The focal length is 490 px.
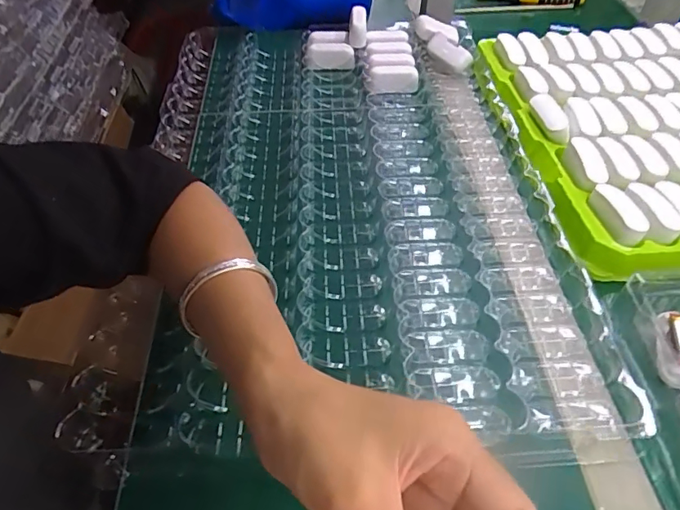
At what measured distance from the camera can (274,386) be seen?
0.711 ft

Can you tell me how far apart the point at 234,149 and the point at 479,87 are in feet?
1.038

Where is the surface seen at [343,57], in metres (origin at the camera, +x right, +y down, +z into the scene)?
(0.005, -0.258, 0.640)

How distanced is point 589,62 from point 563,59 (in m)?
0.031

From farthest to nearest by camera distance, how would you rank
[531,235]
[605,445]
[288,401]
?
1. [531,235]
2. [605,445]
3. [288,401]

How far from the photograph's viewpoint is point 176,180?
0.345 metres

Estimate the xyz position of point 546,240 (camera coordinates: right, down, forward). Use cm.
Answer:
(18.7, -1.3, 44.2)

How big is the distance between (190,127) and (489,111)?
1.153 ft

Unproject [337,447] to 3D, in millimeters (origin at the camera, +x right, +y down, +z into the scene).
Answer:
(-1, 74, 187)

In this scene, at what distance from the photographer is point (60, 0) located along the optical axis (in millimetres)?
930

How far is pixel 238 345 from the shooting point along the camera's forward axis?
0.247 meters

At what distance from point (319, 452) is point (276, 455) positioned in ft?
0.095

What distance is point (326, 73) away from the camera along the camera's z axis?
0.635 meters

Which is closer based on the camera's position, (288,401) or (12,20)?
(288,401)

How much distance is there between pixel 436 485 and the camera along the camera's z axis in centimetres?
20.1

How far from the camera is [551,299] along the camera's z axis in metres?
0.403

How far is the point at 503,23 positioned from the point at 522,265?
54.0 centimetres

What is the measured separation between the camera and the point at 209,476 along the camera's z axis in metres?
0.317

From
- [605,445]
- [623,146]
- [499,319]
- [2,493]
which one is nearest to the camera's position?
[2,493]

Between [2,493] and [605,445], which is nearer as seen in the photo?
[2,493]

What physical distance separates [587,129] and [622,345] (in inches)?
9.69

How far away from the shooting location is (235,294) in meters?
0.271

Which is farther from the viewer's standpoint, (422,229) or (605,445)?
(422,229)
